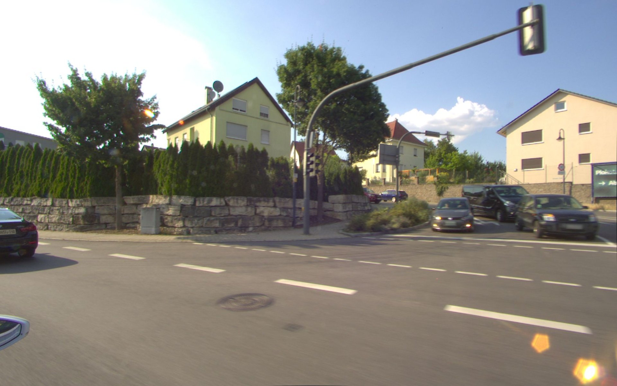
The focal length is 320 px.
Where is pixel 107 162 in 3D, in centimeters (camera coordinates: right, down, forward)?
(-981, -169, 1534)

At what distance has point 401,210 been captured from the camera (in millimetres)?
16184

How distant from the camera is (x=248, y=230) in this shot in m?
14.6

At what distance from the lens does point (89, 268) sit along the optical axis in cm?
724

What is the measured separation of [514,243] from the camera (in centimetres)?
1023

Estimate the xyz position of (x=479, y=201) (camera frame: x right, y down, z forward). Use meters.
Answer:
(10.30, 0.16, 19.05)

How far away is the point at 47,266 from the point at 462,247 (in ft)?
36.7

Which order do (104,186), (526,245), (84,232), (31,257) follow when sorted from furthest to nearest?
(104,186), (84,232), (526,245), (31,257)

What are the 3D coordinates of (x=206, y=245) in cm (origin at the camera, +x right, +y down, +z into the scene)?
(-344, 151, 1056)

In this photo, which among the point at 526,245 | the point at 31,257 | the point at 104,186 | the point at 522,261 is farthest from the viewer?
the point at 104,186

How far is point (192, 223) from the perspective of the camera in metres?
14.3

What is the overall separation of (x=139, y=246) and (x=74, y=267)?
10.6 ft

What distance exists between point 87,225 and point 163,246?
342 inches

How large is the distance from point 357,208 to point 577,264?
13408mm

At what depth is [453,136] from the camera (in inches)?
1058

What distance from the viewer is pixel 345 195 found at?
20644mm

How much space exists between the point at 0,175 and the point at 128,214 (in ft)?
41.3

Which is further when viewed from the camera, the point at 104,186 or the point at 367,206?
the point at 367,206

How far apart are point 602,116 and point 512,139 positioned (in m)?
7.44

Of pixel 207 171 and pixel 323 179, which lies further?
pixel 323 179

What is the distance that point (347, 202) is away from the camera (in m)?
19.4

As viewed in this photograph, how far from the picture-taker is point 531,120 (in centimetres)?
3360

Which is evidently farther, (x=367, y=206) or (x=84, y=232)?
(x=367, y=206)
